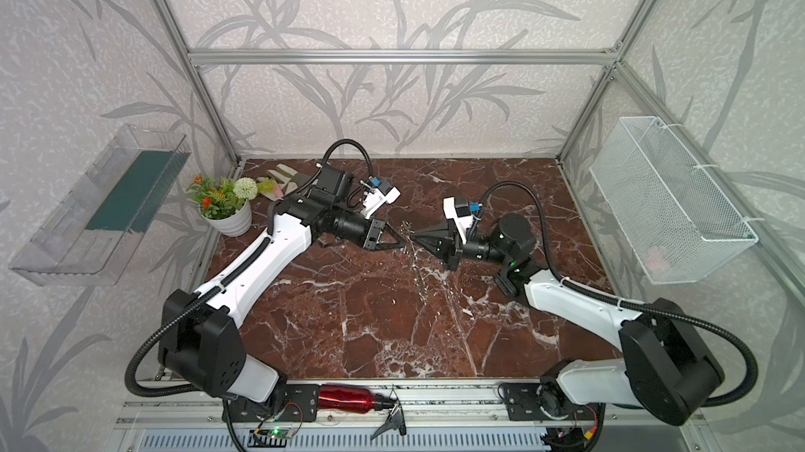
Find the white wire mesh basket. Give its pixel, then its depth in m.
(661, 225), 0.814 m
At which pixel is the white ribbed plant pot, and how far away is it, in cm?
(235, 225), 97.4 cm
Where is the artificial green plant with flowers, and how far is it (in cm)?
(220, 197), 88.4 cm
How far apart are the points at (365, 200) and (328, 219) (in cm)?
11.6
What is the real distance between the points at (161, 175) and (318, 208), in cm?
35.9
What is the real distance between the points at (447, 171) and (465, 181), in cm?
7.2
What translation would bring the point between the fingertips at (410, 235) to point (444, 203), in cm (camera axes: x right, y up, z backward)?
6.0, 7.0, 5.7
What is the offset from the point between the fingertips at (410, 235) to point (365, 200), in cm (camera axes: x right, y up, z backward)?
-9.1, 7.3, 1.0
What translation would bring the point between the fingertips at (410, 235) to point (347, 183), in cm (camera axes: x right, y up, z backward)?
-12.5, 10.8, 4.8
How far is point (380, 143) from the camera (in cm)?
124.7
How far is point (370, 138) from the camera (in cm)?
122.4
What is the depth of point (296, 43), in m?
0.96
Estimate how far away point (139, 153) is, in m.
0.80
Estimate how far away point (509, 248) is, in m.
0.63
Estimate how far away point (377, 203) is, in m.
0.70
